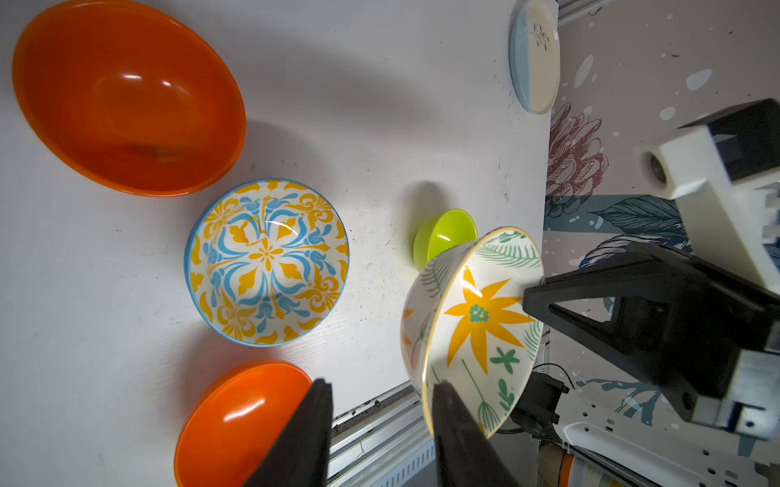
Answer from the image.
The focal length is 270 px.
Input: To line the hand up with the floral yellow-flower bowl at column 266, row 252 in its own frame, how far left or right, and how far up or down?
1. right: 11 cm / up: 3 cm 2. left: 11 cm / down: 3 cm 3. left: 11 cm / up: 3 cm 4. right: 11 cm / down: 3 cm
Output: 2
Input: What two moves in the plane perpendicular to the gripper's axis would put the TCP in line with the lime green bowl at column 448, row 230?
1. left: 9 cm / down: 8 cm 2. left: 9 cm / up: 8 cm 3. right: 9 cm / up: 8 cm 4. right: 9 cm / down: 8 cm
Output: 4
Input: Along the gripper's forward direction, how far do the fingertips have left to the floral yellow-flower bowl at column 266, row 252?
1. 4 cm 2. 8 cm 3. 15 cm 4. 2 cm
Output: 3
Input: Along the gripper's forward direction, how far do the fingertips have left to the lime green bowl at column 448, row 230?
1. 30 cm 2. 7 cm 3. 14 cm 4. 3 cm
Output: 1
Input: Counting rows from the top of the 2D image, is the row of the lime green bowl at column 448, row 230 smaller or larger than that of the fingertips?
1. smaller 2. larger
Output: 1
